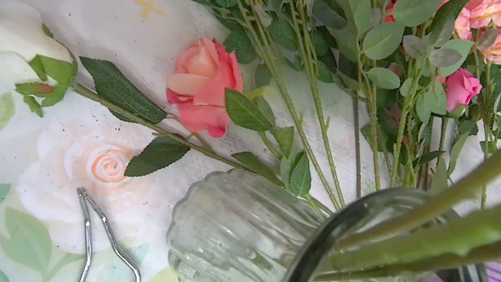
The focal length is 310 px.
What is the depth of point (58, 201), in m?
0.223
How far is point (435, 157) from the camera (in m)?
0.354
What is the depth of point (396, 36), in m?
0.281
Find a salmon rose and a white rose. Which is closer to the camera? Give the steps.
Salmon rose: at (204, 85), depth ≈ 22.9 cm
White rose: at (11, 40), depth ≈ 18.3 cm
Compare the depths: 18.3 < 22.9
Closer: white rose
